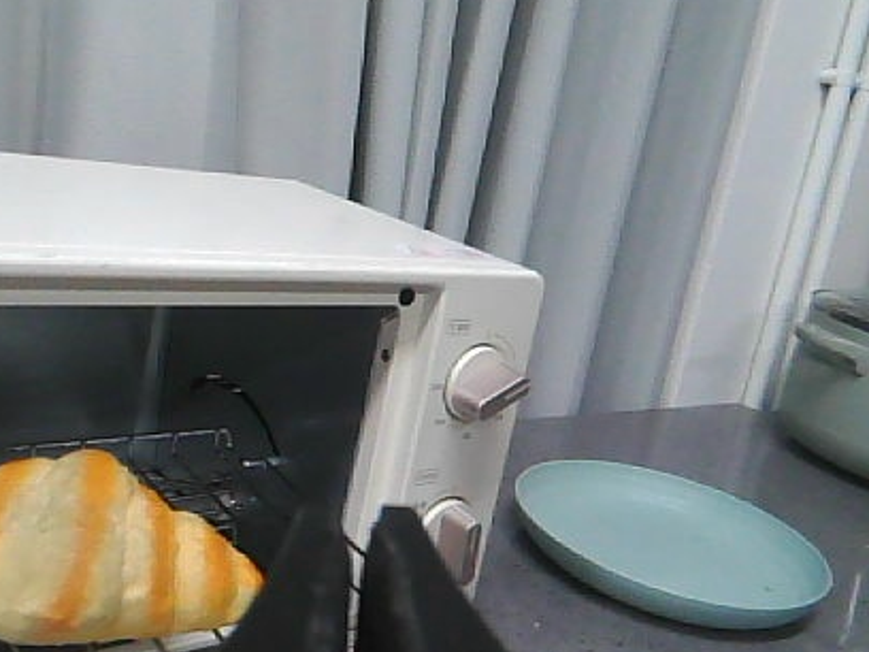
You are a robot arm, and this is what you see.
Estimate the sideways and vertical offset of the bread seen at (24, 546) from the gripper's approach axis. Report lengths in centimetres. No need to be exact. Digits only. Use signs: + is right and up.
(-10, -13)
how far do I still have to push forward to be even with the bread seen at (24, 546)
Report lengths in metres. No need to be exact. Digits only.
0.19
